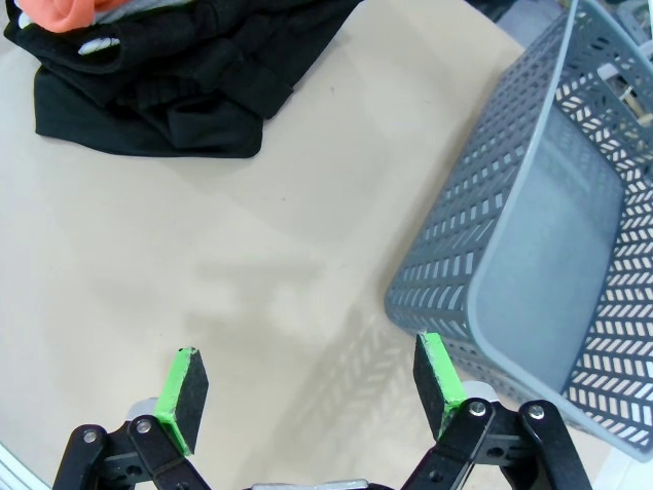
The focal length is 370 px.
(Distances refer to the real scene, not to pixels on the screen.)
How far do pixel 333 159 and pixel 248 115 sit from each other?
7.0 cm

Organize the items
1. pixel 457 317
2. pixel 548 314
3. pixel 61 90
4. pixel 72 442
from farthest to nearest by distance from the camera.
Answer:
pixel 548 314, pixel 61 90, pixel 457 317, pixel 72 442

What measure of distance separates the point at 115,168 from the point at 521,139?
259mm

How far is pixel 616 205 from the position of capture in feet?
1.065

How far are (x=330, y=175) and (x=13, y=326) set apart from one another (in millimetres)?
267

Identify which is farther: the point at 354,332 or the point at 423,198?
the point at 423,198

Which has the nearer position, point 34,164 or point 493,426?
point 493,426

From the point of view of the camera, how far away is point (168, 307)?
0.231m

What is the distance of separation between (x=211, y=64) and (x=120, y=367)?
0.660 feet

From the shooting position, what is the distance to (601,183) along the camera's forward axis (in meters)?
0.323

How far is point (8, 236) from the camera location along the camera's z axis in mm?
210

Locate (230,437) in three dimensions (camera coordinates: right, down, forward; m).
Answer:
(-0.065, 0.131, 0.227)

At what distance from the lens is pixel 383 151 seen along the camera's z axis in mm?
277

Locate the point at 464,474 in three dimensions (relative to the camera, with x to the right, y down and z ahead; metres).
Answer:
(0.032, 0.053, 0.071)

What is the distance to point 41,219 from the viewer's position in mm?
218

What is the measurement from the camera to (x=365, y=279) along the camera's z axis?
0.260 m

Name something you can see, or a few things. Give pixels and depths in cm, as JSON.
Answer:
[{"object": "black bottoms", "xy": [172, 80], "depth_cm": 19.9}, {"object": "grey basket", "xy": [552, 257], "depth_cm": 29.3}]

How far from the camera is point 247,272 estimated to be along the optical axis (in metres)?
0.245
